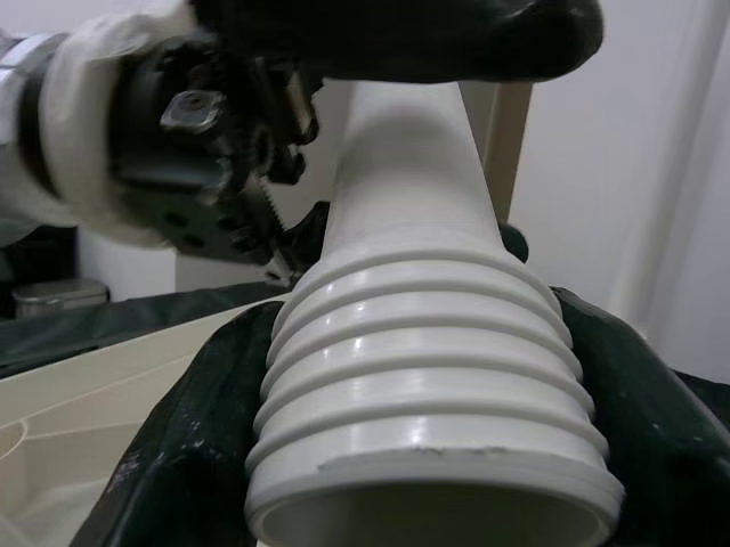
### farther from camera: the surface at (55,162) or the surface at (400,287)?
the surface at (55,162)

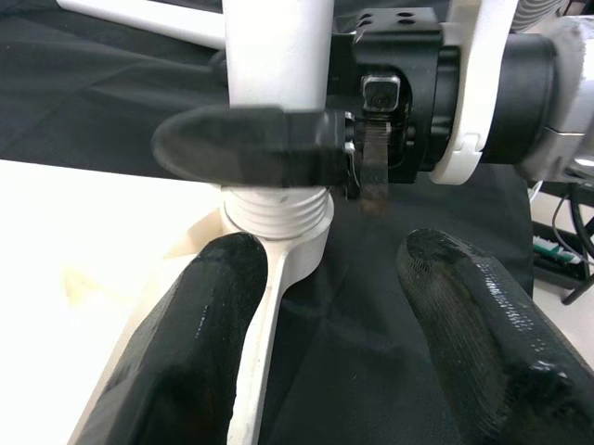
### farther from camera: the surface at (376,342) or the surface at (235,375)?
the surface at (376,342)

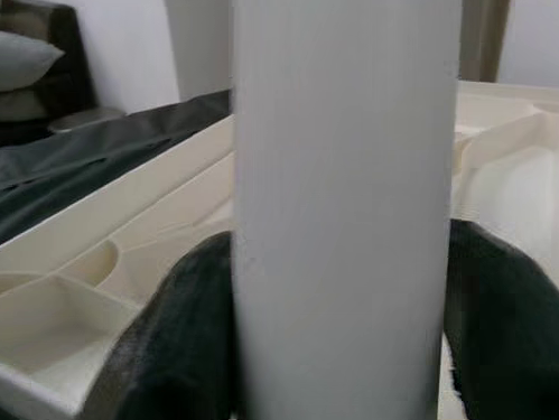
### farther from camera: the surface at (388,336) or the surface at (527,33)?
the surface at (527,33)

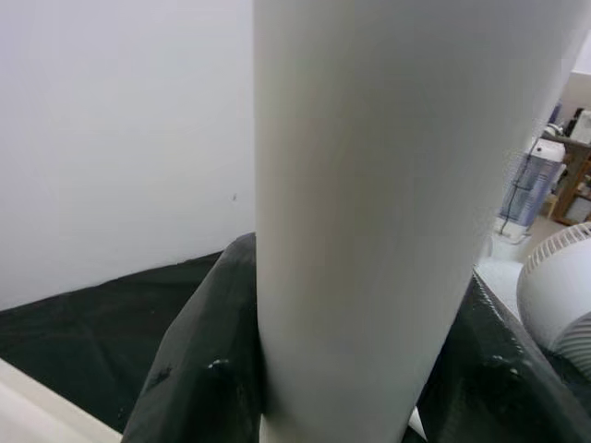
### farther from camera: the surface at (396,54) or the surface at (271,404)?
the surface at (271,404)

